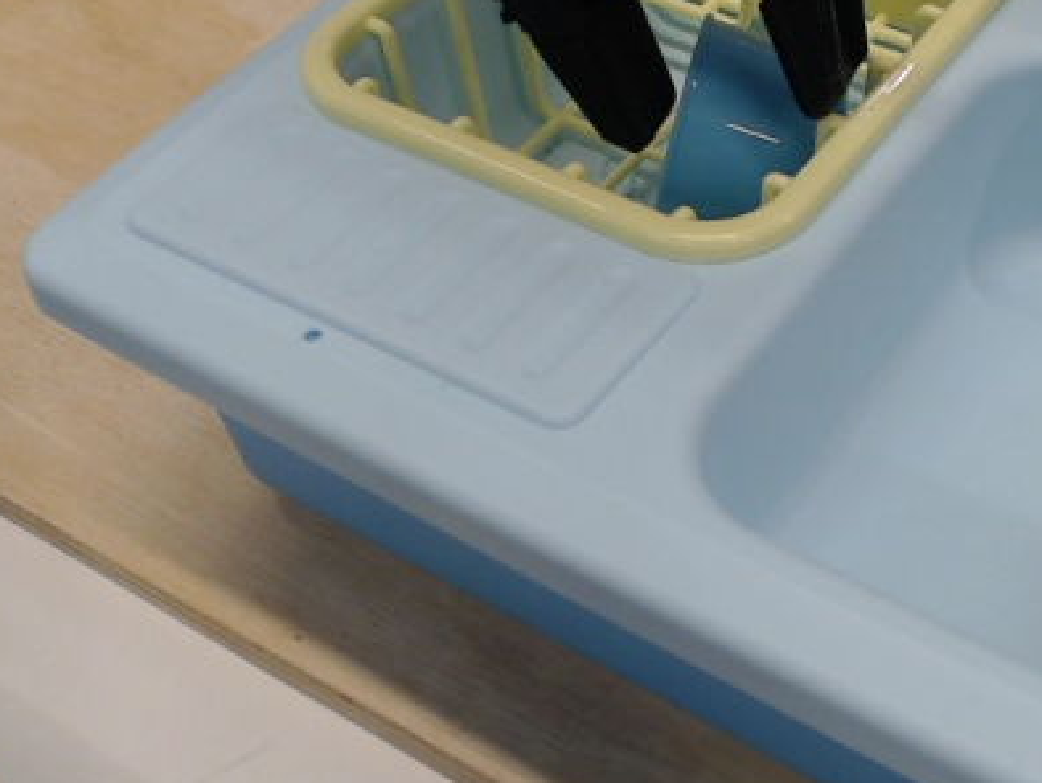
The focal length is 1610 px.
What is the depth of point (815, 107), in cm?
37.5
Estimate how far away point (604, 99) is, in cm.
39.7
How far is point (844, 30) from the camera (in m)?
0.39
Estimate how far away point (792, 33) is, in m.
0.36
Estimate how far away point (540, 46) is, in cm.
39.2
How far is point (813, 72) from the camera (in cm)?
36.9
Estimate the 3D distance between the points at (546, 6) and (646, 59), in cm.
3.9
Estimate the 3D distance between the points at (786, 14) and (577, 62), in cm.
5.8
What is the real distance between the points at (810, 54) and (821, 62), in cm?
0.3
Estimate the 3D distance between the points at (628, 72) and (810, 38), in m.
0.06
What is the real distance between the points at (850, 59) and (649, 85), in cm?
5.7
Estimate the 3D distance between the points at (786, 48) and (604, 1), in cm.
5.8
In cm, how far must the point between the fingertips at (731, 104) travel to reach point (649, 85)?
2.8
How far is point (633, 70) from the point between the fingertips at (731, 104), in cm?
2.9
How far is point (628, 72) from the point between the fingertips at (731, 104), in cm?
2.9
